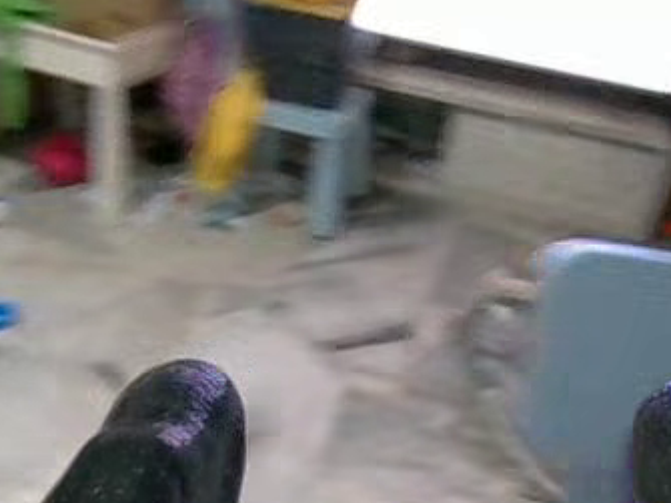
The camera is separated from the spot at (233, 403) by 4.0 inches.
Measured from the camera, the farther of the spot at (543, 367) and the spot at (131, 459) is the spot at (543, 367).
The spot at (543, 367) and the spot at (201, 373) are 23.4 inches apart.
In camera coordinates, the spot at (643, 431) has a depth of 4.0 inches.
